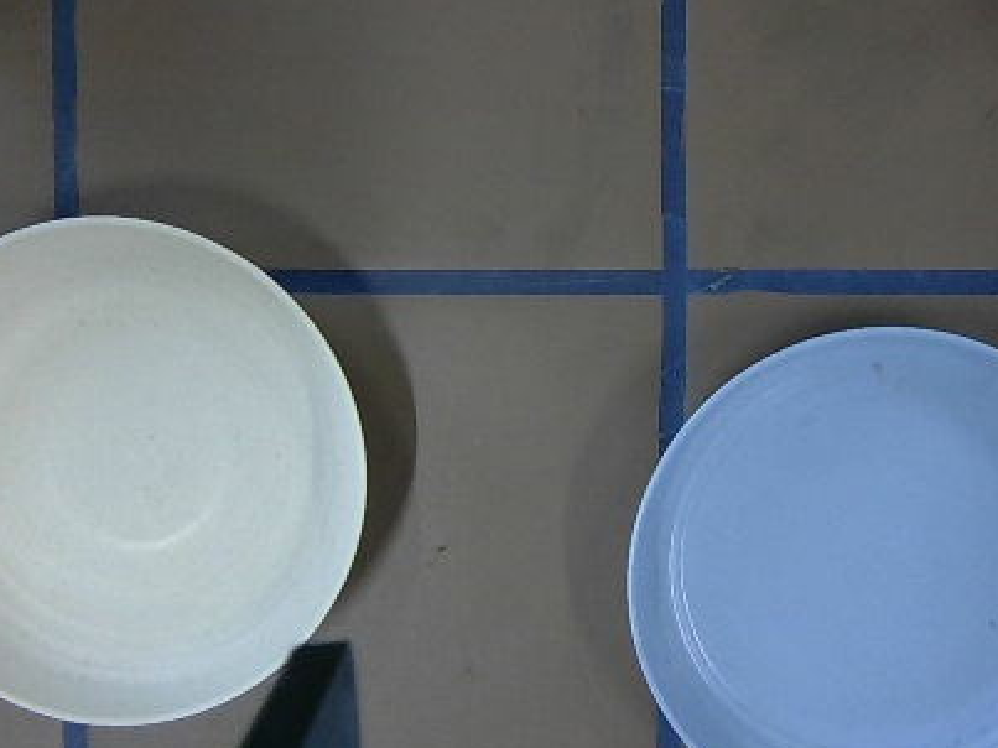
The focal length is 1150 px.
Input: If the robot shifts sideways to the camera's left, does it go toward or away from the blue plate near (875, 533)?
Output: away from
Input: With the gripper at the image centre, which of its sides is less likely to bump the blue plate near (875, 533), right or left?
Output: left
